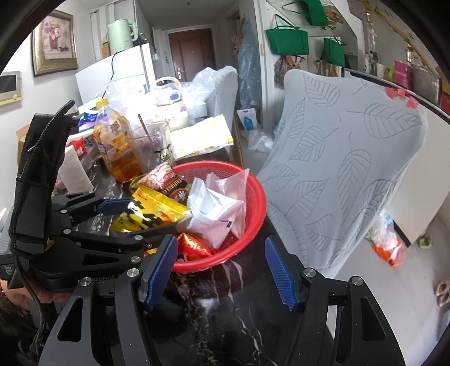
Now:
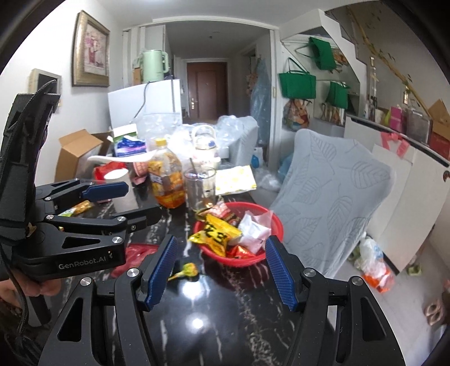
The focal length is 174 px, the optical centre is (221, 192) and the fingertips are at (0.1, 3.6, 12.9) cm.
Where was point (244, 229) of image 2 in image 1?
[195, 205]
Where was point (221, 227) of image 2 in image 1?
[155, 205]
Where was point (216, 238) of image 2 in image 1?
[141, 224]
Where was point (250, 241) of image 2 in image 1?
[205, 225]
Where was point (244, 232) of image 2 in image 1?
[194, 209]
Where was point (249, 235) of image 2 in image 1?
[203, 215]
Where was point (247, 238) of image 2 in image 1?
[199, 220]
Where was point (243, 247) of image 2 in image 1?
[195, 236]
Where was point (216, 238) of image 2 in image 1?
[142, 223]
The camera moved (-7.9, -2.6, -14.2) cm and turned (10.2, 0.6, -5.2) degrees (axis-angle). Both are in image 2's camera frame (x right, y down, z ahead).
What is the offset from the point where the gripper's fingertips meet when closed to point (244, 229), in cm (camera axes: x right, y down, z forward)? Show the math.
Same point in image 1: (195, 205)
Lens distortion: small
With the camera's turn undone = (195, 205) rotated by (-10.2, -0.6, 5.2) degrees = (190, 234)
Shift in x = 190 - 244 = -54 px
Pixels from centre = 190 - 221 = -31 px
Depth = (focal length * move right - pixels from centre * move ahead) / shift = (174 * (-7.9) - (-31) * (-14.2)) / (-54) = (-1374.6 - 440.2) / (-54) = -1814.8 / (-54) = 33.6 cm
Right of the camera: about 4.6 cm
Down from the camera: about 7.3 cm
Offset = (right, down, depth) - fingertips = (4.6, 7.3, 33.6) - (0.1, 3.6, 12.9) = (4.5, 3.7, 20.7) cm
Would the fingertips close on that exact spot? no
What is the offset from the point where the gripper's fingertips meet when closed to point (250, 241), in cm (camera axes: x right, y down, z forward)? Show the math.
Same point in image 1: (205, 225)
Lens distortion: small
With the camera's turn undone = (205, 225) rotated by (-10.2, -0.6, 5.2) degrees = (198, 257)
Shift in x = 198 - 250 = -52 px
Pixels from centre = 198 - 221 = -23 px
Depth = (focal length * move right - pixels from centre * move ahead) / shift = (174 * (-7.9) - (-23) * (-14.2)) / (-52) = (-1374.6 - 326.6) / (-52) = -1701.2 / (-52) = 32.7 cm
Right of the camera: about 5.7 cm
Down from the camera: about 9.6 cm
Offset = (right, down, depth) - fingertips = (5.7, 9.6, 32.7) - (0.1, 3.6, 12.9) = (5.6, 6.0, 19.8) cm
Would the fingertips close on that exact spot? no
